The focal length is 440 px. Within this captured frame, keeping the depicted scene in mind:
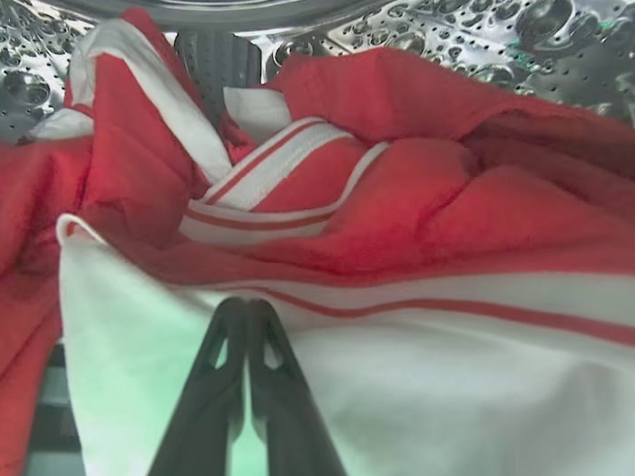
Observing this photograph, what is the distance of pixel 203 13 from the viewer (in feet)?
0.964

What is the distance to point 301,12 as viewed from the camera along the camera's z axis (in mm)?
309

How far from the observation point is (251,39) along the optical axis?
0.308 meters

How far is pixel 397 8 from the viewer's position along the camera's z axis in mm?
302

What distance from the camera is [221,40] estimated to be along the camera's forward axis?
0.284 metres

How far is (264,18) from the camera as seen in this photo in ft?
1.006

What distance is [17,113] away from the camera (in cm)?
23.8

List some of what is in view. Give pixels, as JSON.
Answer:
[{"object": "clothes", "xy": [402, 189]}]
